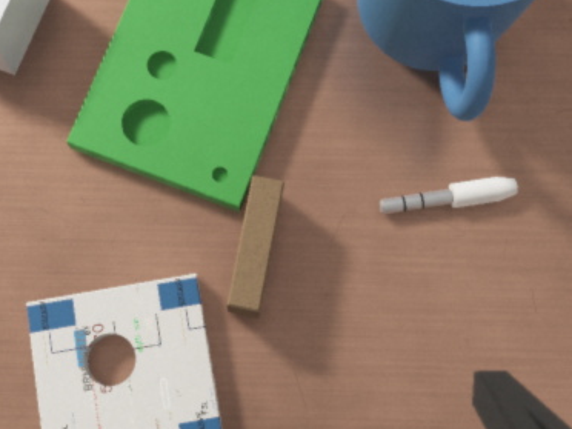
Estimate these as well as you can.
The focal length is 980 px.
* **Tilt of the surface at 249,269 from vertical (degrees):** 90 deg
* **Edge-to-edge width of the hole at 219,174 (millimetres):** 7 millimeters
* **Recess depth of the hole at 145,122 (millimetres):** 6 millimeters
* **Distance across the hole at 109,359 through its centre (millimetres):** 21 millimeters
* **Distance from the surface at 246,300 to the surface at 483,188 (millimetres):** 110 millimeters
